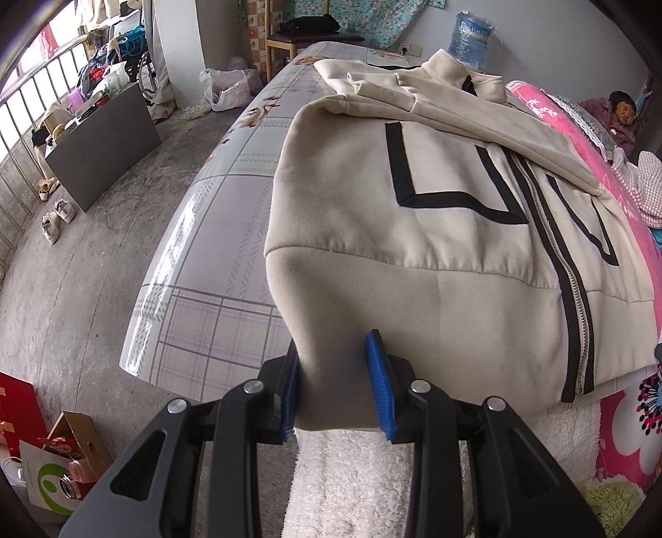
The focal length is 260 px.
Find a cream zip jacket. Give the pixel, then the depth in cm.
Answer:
(446, 232), 14.8 cm

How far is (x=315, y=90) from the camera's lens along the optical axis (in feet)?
0.863

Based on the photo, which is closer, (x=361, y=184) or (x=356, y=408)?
(x=356, y=408)

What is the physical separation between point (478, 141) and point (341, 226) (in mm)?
226

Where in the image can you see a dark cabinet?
(103, 144)

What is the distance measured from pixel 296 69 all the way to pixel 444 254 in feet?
1.285

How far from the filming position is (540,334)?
0.124 m

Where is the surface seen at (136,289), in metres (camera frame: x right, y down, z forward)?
(-0.610, 0.032, 0.625)

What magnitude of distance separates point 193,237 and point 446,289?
162 millimetres

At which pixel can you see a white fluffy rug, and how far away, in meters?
(363, 475), 0.117 meters

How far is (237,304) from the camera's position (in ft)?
0.442

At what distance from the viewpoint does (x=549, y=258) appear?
0.154 m

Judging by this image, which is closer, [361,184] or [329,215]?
[329,215]

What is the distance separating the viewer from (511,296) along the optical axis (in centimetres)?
13.1

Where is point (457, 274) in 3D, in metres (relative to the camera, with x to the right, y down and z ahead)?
(0.073, -0.002, 0.135)

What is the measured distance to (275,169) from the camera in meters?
0.183

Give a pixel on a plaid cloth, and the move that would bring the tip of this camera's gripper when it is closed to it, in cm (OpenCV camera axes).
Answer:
(215, 232), offset (-7.6, -6.5, 2.4)

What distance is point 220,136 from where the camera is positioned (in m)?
0.973

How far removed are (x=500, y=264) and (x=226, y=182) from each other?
0.668 ft

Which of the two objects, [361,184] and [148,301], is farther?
[361,184]

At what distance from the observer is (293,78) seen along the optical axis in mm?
287
